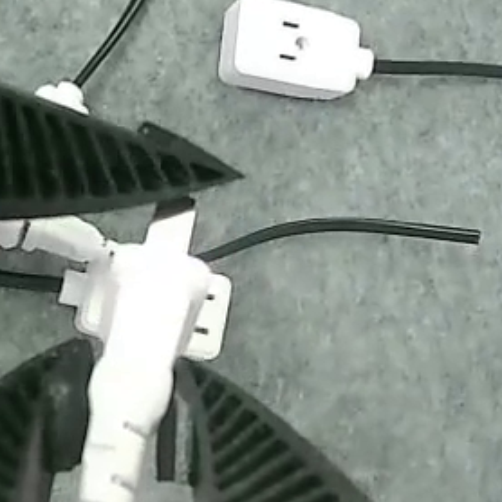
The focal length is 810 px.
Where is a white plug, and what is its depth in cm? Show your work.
Location: (282, 47)
Opposite edges: (223, 35), (372, 63)
Apparent size = √((372 - 223)² + (63 - 35)²) = 152 px
Physical size ≈ 5.9 cm
Distance = focal length · physical size / apparent size = 810 · 5.9 / 152 = 31.4 cm
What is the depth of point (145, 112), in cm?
29.9
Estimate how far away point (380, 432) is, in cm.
31.6
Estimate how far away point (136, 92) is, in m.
0.298
